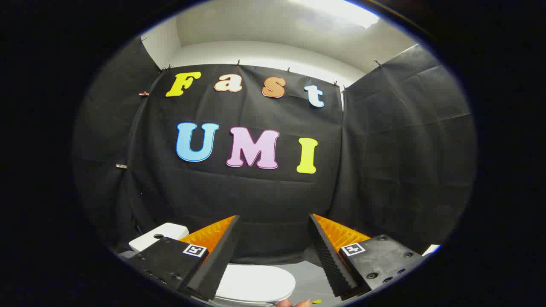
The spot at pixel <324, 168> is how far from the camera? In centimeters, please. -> 108.4 cm.
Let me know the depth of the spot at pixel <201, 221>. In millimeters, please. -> Around 793 mm.
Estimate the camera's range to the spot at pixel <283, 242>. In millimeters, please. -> Around 927 mm.
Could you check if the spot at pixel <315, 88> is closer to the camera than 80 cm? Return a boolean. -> false
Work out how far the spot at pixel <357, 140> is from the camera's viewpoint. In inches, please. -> The depth is 38.7 in.
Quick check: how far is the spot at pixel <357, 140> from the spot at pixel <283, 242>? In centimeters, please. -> Best guess: 111.7 cm.
